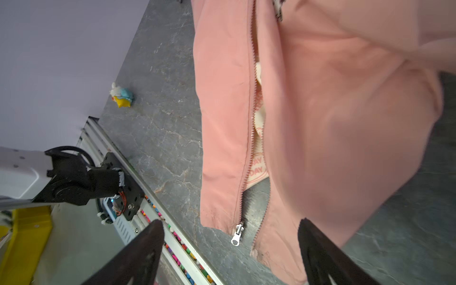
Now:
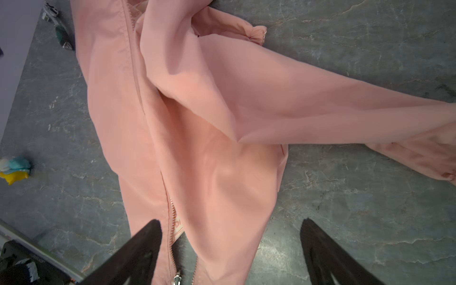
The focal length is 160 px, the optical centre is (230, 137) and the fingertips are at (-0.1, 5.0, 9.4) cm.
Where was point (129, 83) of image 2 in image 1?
[238, 15]
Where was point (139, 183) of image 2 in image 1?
[223, 123]
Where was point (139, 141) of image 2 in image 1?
[232, 79]
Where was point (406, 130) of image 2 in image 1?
out of view
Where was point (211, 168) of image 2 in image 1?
[322, 111]
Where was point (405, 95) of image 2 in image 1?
out of view
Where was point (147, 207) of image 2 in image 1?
[225, 149]
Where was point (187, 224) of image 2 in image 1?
[280, 162]
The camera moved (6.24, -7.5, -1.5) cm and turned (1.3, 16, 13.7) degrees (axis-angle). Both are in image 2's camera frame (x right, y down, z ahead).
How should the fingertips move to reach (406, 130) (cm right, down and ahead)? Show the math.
Match in image 1: out of view, so can't triangulate
Depth by eye ≈ 15.9 cm
Right of the camera = (x − centre x) × depth ÷ focal length = (406 − 230) × 15.9 ÷ 160 = 17.5 cm
Down from the camera = (y − centre y) × depth ÷ focal length = (130 − 137) × 15.9 ÷ 160 = -0.7 cm
From the fingertips = (right, down, depth) − fingertips = (17.5, -0.7, 15.9) − (-0.1, 5.0, 9.4) = (17.6, -5.7, 6.5) cm
Between the fingers? no
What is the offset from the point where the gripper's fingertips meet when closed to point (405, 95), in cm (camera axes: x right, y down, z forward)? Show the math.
Match in image 1: out of view, so can't triangulate
Depth by eye ≈ 19.4 cm
Right of the camera ≈ 21.3 cm
Down from the camera ≈ -4.8 cm
From the fingertips = (right, down, depth) − fingertips = (21.3, -4.8, 19.4) − (-0.1, 5.0, 9.4) = (21.4, -9.8, 10.0) cm
Between the fingers? no
